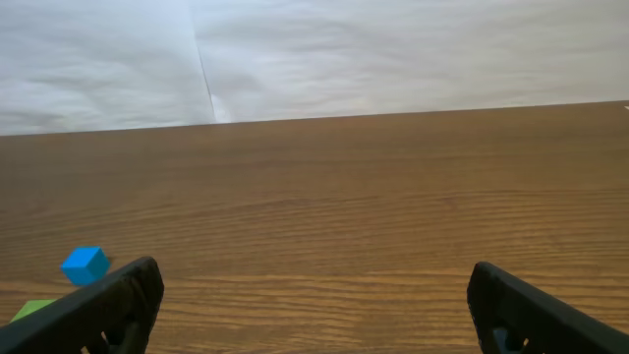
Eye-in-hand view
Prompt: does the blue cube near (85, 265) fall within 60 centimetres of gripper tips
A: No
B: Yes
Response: B

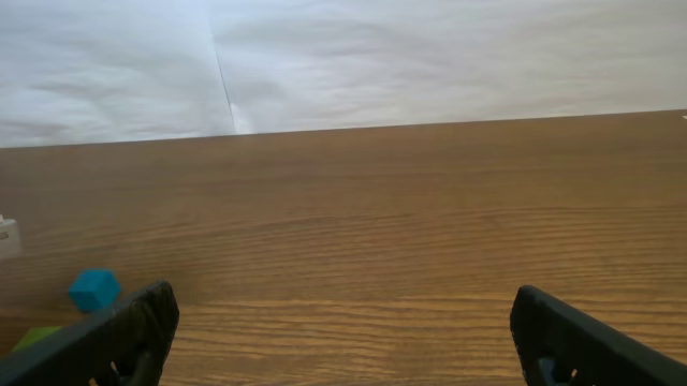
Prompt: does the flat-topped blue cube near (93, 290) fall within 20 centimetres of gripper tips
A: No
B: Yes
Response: A

